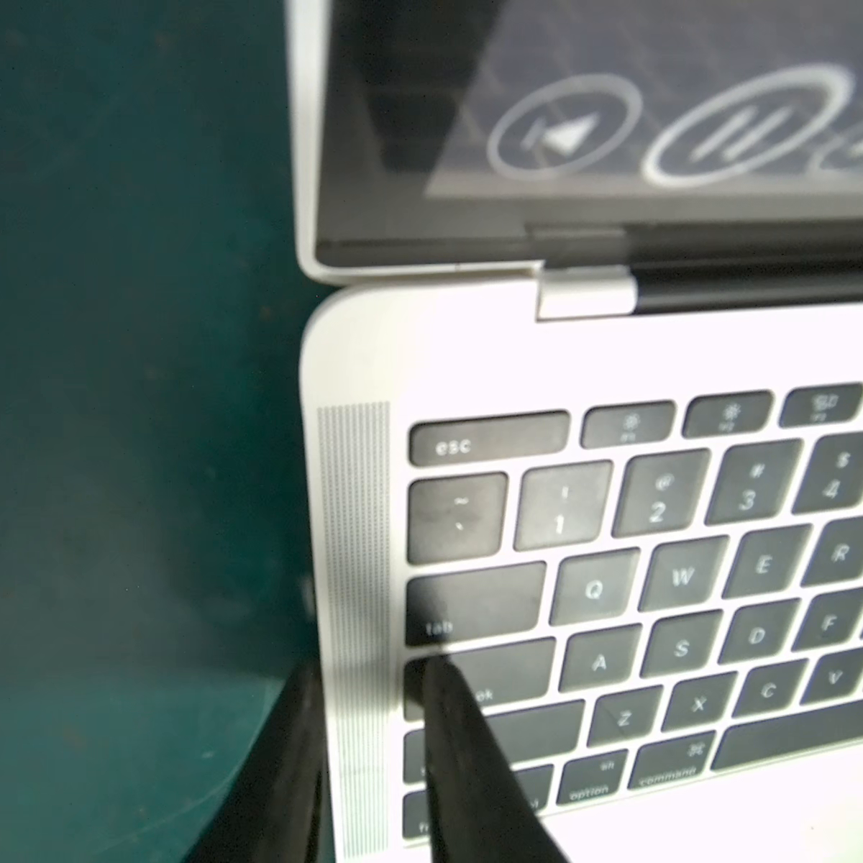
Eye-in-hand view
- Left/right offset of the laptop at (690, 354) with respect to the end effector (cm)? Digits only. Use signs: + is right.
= 4.8
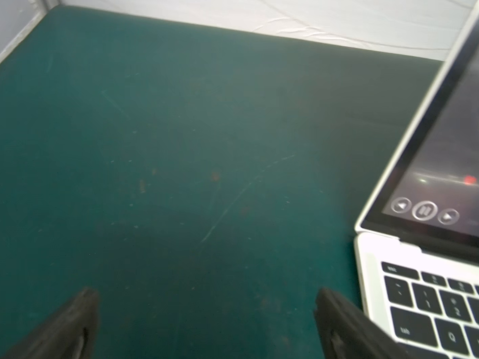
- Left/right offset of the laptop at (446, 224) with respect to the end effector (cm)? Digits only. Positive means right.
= 17.3
